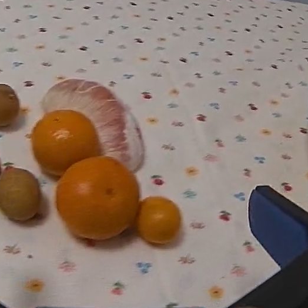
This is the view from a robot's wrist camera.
Q: Looking at this photo, what's the depth of the dotted cotton tablecloth at pixel (65, 24)?
[1] 208 mm
[2] 393 mm
A: [2] 393 mm
Q: Report the depth value at the spot at (29, 246).
[1] 466 mm
[2] 314 mm
[3] 690 mm
[4] 212 mm
A: [4] 212 mm
Q: Check: the spot at (182, 18) nearer than 800 mm to camera?
[1] Yes
[2] No
A: [1] Yes
Q: Is the spot at (256, 3) at a shallower depth than the spot at (150, 298)?
[1] Yes
[2] No
A: [2] No
Q: Estimate the camera's range to the spot at (249, 289).
[1] 220 mm
[2] 349 mm
A: [1] 220 mm
Q: So how far away from us is the spot at (16, 184) in this picture?
[1] 108 mm
[2] 416 mm
[3] 55 mm
[4] 212 mm
A: [4] 212 mm
